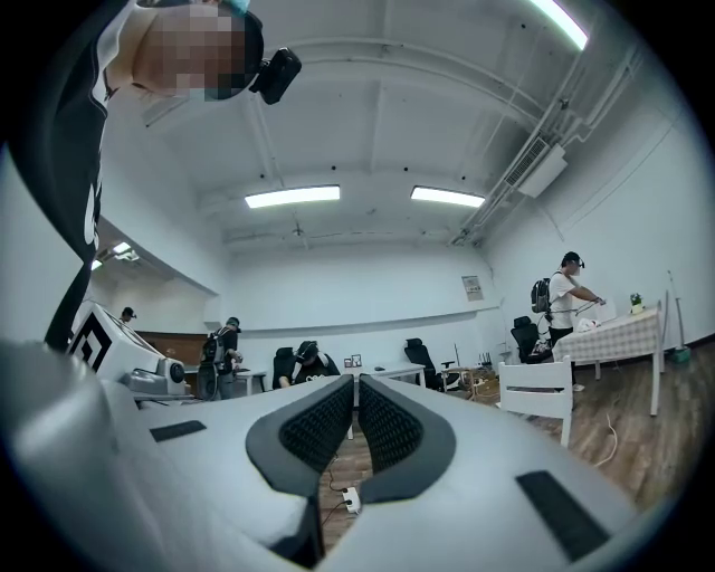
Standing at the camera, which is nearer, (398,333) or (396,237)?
(398,333)

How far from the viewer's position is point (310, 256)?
125.99 inches

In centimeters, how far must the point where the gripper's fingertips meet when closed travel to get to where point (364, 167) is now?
274.9

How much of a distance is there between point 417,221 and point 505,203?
6.135 feet

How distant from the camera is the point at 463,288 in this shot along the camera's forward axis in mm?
3207

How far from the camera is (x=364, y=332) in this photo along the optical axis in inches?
114.43

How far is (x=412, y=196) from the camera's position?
2.019m

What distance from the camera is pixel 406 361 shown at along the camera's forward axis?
2720 mm

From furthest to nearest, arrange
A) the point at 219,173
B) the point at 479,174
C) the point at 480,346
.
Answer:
1. the point at 480,346
2. the point at 479,174
3. the point at 219,173

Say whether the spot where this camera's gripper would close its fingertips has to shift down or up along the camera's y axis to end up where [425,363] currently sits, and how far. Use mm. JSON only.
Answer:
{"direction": "down", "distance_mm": 1181}

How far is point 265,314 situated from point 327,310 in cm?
113.6

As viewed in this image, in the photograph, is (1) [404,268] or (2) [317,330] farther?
(1) [404,268]

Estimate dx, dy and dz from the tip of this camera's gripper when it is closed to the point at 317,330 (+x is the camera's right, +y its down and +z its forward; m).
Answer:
(-0.701, 0.663, 2.732)

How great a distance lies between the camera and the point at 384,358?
9.133 ft

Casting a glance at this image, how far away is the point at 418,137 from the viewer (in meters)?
1.764

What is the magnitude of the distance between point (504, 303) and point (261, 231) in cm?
532.9

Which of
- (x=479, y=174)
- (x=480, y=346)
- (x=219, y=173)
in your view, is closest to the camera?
(x=219, y=173)

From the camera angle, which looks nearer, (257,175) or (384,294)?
(257,175)

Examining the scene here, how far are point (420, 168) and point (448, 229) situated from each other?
5.024 ft

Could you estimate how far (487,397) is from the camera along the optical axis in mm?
1926

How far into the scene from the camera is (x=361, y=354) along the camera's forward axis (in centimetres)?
278.0

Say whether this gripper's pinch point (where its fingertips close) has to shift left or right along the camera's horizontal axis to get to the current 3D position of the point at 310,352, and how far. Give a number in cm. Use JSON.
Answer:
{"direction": "left", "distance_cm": 47.9}

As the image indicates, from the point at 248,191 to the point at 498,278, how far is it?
16.979ft

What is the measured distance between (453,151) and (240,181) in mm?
3237

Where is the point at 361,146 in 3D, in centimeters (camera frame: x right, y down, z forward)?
(3.8, -191.7, 187.3)

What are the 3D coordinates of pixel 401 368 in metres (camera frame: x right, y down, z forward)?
(0.543, 0.999, 1.978)

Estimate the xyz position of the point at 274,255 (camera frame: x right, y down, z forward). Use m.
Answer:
(-1.703, -0.682, 3.161)
